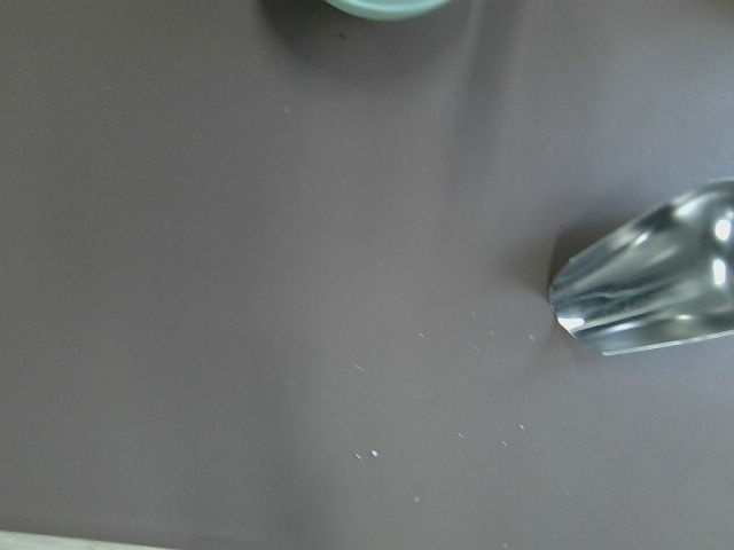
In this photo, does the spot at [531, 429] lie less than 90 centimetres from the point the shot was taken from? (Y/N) Y.
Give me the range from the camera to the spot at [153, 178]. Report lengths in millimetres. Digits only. 331
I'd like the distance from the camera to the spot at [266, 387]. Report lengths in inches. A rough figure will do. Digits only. 14
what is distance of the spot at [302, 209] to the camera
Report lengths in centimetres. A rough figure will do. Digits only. 34
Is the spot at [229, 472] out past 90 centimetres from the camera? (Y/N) N.
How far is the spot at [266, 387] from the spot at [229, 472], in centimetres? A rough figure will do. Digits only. 6
